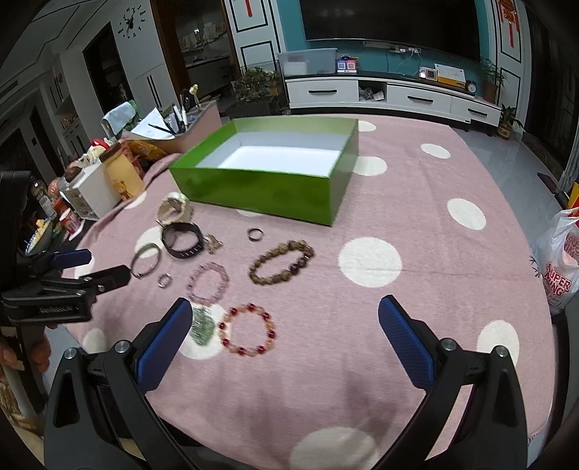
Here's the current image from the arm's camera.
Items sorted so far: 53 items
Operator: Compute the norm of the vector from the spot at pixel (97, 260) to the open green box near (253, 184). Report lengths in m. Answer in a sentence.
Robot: The estimated distance from the open green box near (253, 184) to the spot at pixel (97, 260) is 0.352m.
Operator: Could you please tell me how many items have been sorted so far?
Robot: So far, 53 items have been sorted.
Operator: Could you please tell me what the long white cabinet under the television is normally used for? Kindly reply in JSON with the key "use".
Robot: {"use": "storing household items and holding things on top"}
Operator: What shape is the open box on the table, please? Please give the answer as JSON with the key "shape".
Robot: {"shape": "rectangular"}
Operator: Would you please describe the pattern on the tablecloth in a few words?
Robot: Pale round dots on pink
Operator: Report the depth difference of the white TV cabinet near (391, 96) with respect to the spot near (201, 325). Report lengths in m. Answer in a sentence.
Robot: The extra depth of the white TV cabinet near (391, 96) over the spot near (201, 325) is 1.217m.
